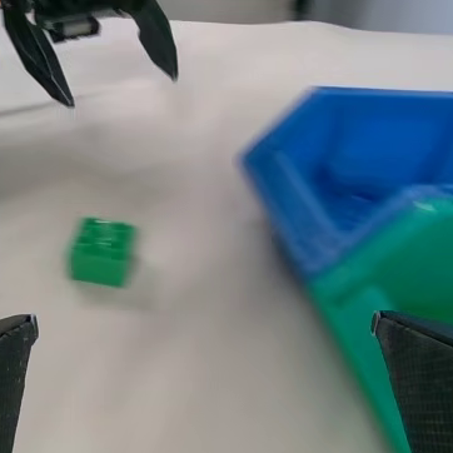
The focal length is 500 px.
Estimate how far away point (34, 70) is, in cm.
29.7
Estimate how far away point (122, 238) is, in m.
0.26
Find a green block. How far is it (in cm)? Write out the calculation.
Pixel: (104, 247)
Endpoints: (71, 247), (133, 257)
Size in pixels = sqrt((133 - 71)^2 + (257 - 247)^2) = 63 px
Real size: about 3.2 cm
Distance from the camera = focal length * real size / size in pixels = 500 * 3.2 / 63 = 25.4 cm
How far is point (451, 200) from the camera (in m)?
0.21
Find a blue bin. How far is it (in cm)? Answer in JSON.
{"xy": [351, 159], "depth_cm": 32.2}
